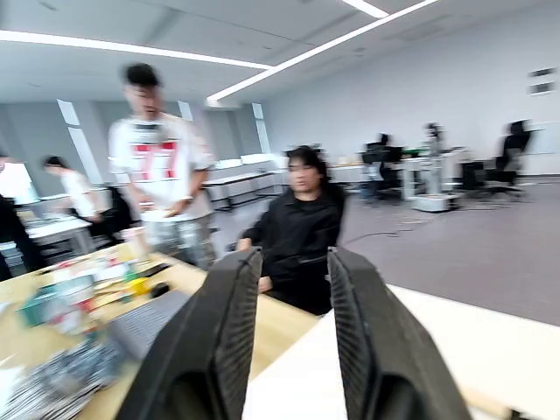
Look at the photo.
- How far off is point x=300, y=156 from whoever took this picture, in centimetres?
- 105.9 centimetres
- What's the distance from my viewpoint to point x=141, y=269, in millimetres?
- 1116 millimetres
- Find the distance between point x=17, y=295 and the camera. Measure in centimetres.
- 101.6 centimetres
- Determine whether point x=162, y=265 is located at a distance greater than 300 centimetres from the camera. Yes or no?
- no
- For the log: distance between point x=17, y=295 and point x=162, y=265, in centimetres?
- 54.1 centimetres
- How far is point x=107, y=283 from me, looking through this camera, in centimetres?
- 101.9 centimetres
